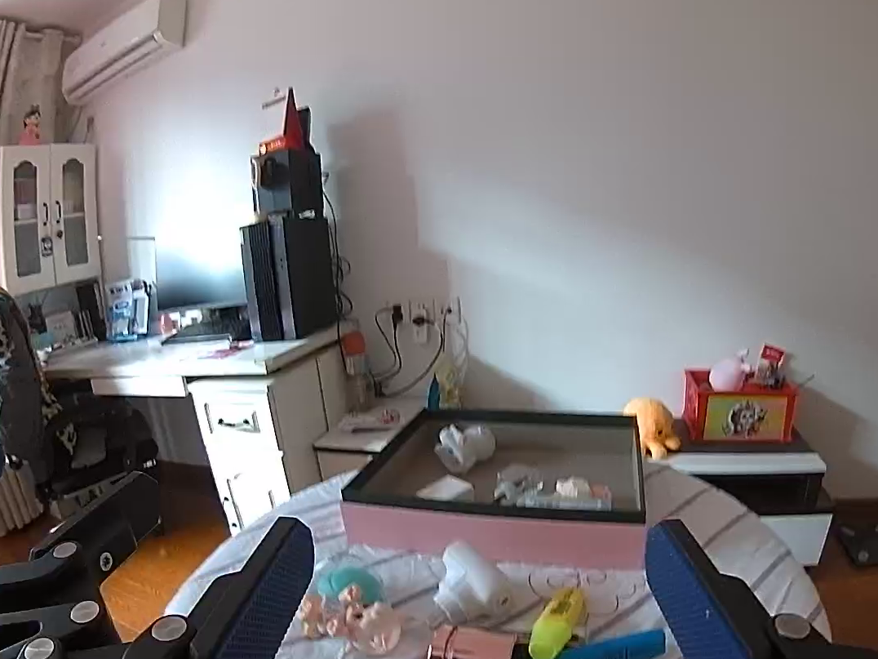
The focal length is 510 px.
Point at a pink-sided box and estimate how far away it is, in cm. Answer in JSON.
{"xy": [383, 511], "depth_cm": 44.6}
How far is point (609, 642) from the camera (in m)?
0.297
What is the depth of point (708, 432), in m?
1.330
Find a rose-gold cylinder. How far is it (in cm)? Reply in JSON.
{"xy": [465, 658], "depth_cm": 27.8}
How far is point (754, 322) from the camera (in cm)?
140.7
